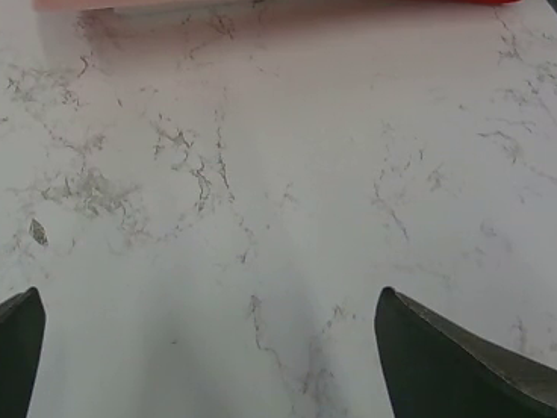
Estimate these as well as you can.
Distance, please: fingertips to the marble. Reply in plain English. Measured from the fingertips, the marble is 11.0 centimetres away.
